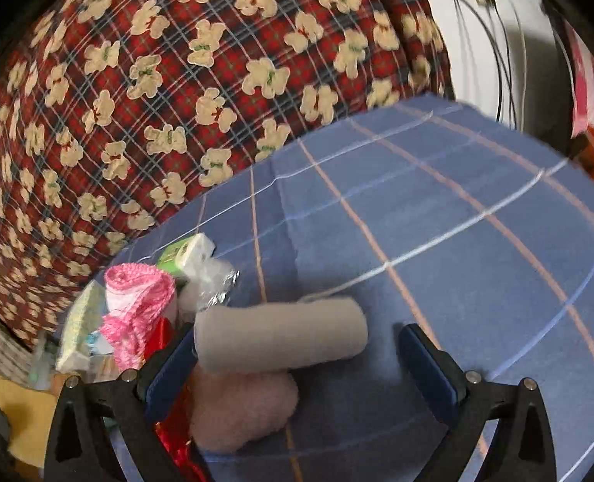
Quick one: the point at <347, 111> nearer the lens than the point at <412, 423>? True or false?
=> false
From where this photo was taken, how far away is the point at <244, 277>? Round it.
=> approximately 20 centimetres
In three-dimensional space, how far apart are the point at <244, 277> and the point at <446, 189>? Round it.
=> approximately 19 centimetres
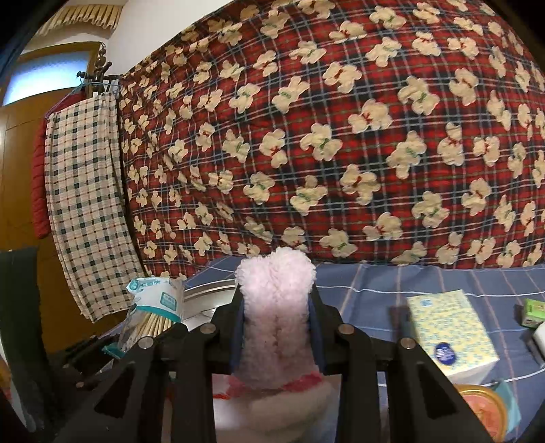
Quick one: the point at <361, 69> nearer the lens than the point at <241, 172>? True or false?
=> true
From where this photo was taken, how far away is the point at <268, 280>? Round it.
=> approximately 11 centimetres
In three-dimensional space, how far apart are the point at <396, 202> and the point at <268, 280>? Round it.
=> approximately 33 centimetres
